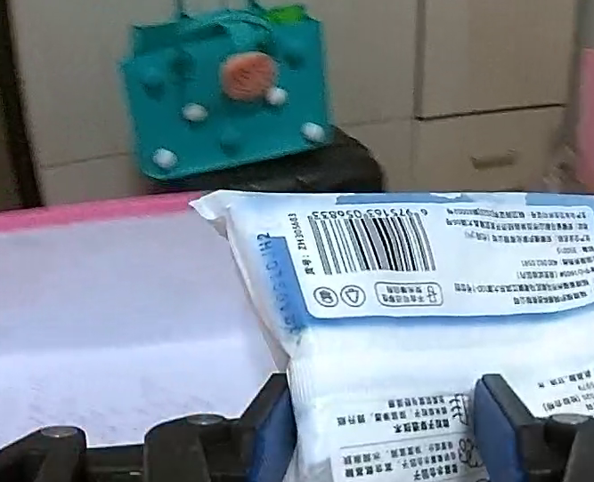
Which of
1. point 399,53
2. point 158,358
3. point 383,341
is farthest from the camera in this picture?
point 399,53

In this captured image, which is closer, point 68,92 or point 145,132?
point 145,132

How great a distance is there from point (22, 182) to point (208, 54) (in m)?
0.50

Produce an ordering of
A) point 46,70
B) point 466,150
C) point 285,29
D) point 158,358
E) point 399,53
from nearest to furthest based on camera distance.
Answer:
point 158,358, point 285,29, point 46,70, point 399,53, point 466,150

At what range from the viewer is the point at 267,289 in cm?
17.2

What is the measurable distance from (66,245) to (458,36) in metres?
0.97

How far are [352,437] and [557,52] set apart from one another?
127.5cm

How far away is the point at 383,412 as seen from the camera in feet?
0.53

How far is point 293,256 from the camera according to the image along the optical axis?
0.580 ft

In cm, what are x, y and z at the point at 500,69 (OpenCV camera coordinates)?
(39.3, -33.7, 123.2)

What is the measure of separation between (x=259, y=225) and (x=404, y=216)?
4.1 centimetres

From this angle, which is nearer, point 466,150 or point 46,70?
point 46,70

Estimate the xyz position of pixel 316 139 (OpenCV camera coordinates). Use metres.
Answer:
(0.029, -0.157, 1.024)

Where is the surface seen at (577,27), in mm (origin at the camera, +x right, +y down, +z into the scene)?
(567, -444, 1235)

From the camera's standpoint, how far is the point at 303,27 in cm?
93.1

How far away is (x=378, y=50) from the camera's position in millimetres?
1159

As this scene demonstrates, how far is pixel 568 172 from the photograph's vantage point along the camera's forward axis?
4.125ft

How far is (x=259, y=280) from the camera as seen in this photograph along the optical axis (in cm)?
17.4

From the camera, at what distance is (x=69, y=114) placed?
1.07m

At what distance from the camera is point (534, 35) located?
3.969ft

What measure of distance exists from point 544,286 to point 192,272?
0.902 ft

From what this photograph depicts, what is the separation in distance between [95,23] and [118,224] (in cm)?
73.5

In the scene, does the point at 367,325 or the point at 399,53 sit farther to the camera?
the point at 399,53
